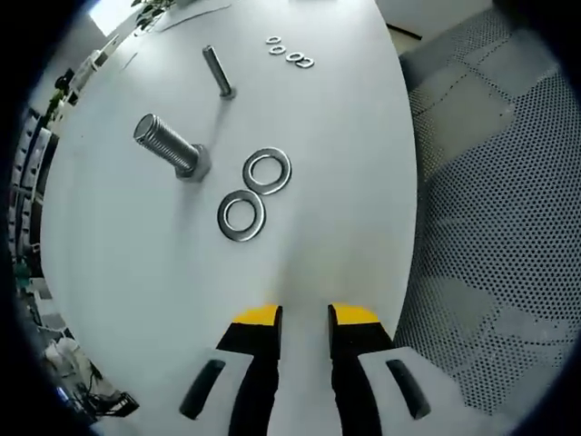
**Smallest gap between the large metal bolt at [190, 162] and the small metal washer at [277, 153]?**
2.8 cm.

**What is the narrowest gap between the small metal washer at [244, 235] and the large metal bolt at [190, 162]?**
2.6 cm.

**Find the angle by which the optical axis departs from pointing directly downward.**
9 degrees.

